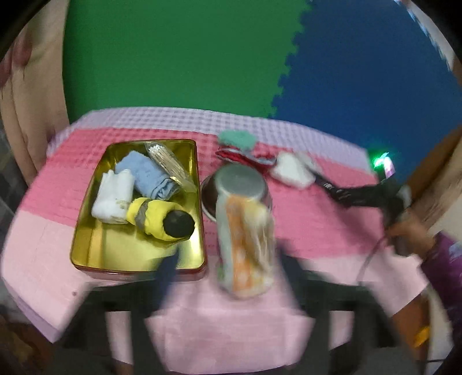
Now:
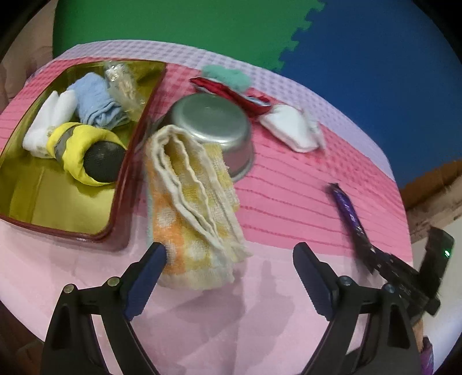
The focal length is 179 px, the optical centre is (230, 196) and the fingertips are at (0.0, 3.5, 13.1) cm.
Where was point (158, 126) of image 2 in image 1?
[203, 192]
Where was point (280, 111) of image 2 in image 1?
[283, 161]
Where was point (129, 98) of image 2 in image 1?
[182, 177]
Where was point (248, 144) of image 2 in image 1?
[267, 195]
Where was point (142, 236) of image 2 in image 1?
[213, 268]
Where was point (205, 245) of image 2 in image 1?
[261, 269]
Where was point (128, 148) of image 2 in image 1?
[195, 214]
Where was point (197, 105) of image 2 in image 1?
[229, 175]
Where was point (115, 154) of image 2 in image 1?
[183, 218]
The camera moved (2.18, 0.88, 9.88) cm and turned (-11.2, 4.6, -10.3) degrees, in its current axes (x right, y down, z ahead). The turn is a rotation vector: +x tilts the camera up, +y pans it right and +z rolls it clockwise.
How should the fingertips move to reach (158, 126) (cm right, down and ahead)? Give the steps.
Same point in image 1: (203, 192)
Lens distortion: too large to triangulate
Depth ≈ 18.1 cm
Right of the camera ≈ -8.2 cm
Down from the camera ≈ -8.1 cm
Offset = (right, down, depth) − fingertips = (-8.2, -8.1, 18.1) − (0.0, 3.5, 13.1) = (-8.2, -11.6, 5.0) cm
Between the fingers? no
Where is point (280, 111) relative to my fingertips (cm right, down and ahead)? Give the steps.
Same point in image 1: (283, 161)
Lens distortion: too large to triangulate
Depth ≈ 24.7 cm
Right of the camera ≈ 7.8 cm
Down from the camera ≈ -13.3 cm
Offset = (right, down, depth) − fingertips = (7.8, -13.3, 24.7) − (0.0, 3.5, 13.1) = (7.8, -16.8, 11.6) cm
Between the fingers? no
